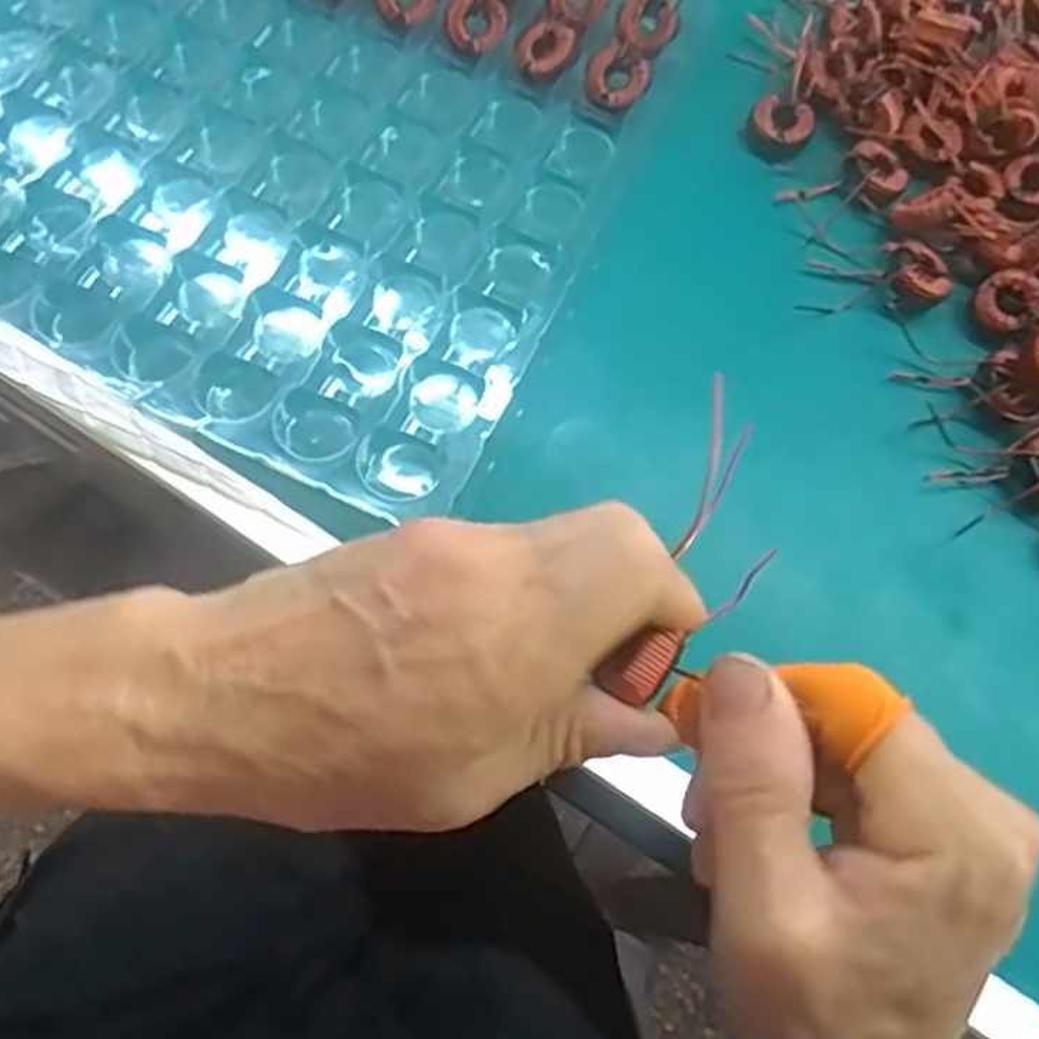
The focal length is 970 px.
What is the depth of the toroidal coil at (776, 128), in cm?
42.2
